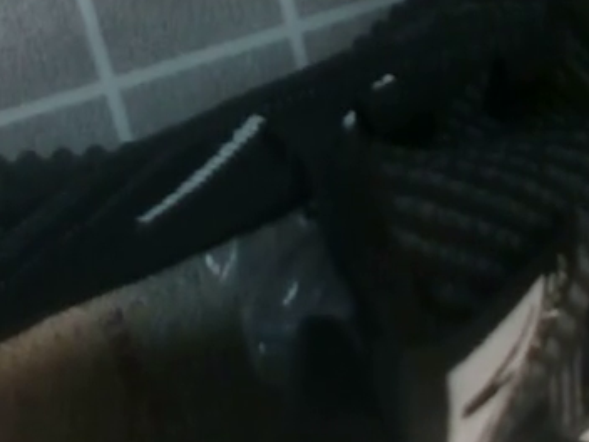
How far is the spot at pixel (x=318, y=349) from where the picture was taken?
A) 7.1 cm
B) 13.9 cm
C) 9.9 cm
C)
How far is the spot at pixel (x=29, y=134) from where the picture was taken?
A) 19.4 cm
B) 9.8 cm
A)
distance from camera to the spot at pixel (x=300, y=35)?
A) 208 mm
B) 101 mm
A)
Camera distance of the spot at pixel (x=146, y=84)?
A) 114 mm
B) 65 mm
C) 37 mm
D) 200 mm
D)
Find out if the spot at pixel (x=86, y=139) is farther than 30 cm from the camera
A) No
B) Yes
A)
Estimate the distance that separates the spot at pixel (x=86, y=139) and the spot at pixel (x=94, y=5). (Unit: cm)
2.6 cm
